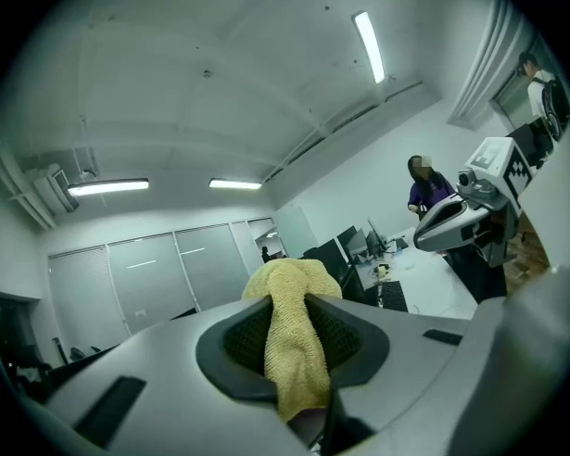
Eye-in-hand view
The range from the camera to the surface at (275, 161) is 3.47 meters.
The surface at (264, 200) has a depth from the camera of 4.24 meters.
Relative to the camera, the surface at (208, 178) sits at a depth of 3.04 meters.
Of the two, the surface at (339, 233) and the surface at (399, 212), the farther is the surface at (339, 233).
